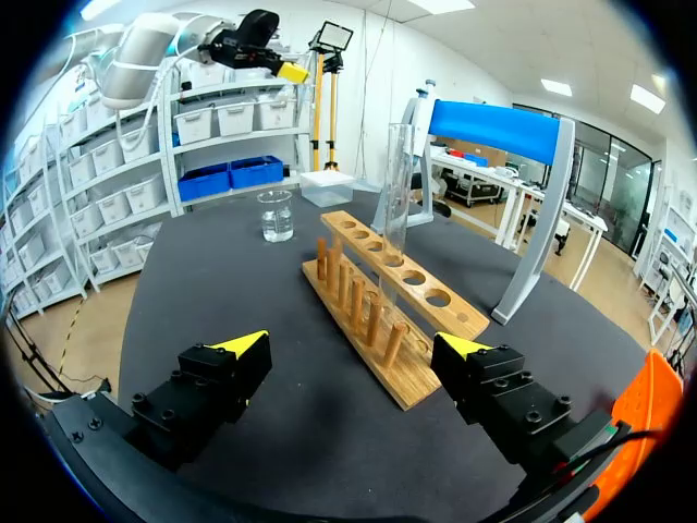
Looking at this photo, what's the depth of the surface at column 192, row 257? Answer: 14.2 inches.
Depth estimate for the surface at column 228, row 78, please. Answer: 47.3 inches.
I'd like the distance from the camera to the surface at column 284, row 199. Answer: 15.1 inches.
Work out how far the surface at column 432, row 267 is from the camera's viewpoint. Answer: 14.1 inches.
what's the real distance the surface at column 231, row 371 to the surface at column 319, row 271 Answer: 8.9 inches.
What's the range from the camera to the surface at column 319, row 271? Answer: 11.7 inches.
